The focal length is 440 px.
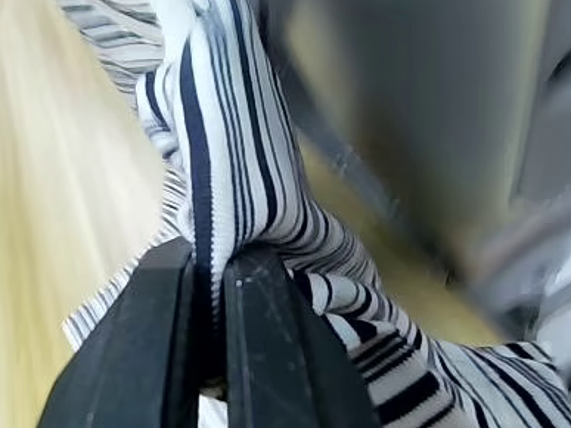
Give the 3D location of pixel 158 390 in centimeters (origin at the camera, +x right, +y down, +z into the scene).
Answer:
(-1.6, 2.2, 5.4)

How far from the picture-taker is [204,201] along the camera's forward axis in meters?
0.086

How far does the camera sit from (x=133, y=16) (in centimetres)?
15.7

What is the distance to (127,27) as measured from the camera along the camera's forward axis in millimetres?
164

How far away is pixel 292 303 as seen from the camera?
0.069m

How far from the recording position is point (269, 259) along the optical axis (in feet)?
0.259

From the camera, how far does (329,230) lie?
0.122 metres

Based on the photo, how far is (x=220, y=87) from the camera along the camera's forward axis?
10.6 centimetres

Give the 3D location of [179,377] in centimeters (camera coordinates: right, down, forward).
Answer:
(-1.4, 2.1, 5.6)

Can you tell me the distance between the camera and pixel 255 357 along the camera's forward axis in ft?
0.195

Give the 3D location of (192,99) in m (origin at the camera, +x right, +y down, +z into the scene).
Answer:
(-0.022, -0.027, 0.103)

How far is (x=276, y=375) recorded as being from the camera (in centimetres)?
5.8
